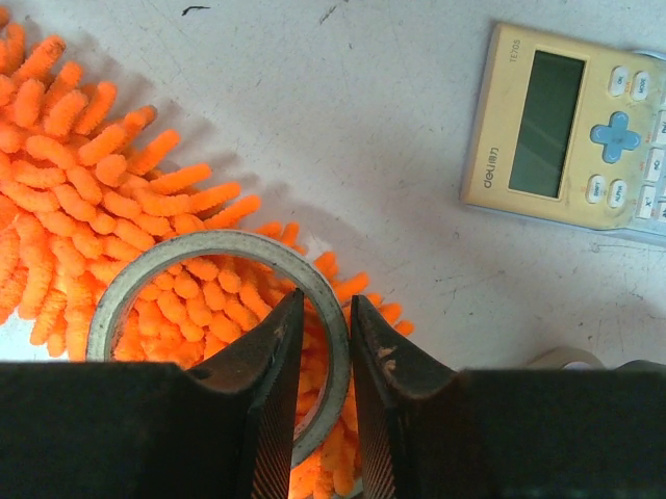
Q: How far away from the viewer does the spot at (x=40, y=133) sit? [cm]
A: Its depth is about 14.7 cm.
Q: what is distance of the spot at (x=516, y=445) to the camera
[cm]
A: Around 3.6 cm.
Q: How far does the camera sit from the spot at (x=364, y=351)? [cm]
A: The camera is 10.4 cm from the spot at (x=364, y=351).
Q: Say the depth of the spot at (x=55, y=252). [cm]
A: It's about 14.5 cm away.
